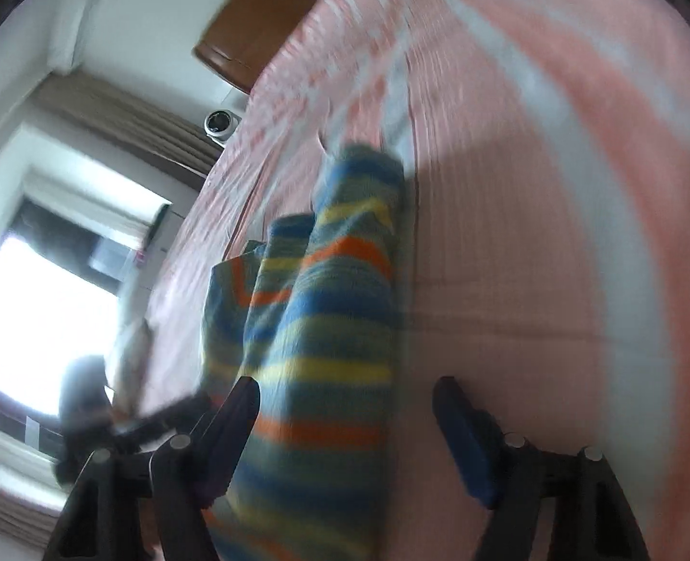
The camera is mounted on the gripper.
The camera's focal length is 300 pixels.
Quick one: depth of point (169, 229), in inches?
72.8 inches
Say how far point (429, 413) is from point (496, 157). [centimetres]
11.5 centimetres
